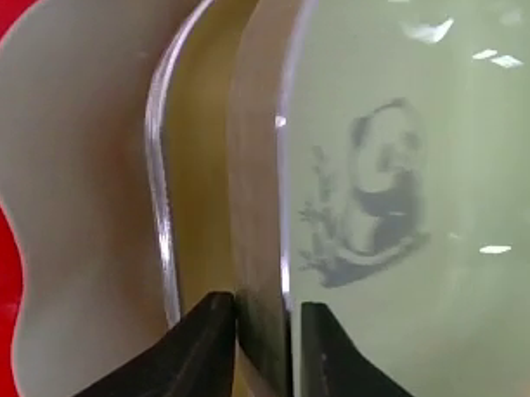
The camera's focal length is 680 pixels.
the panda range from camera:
21.7 centimeters
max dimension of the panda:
4.8 centimeters
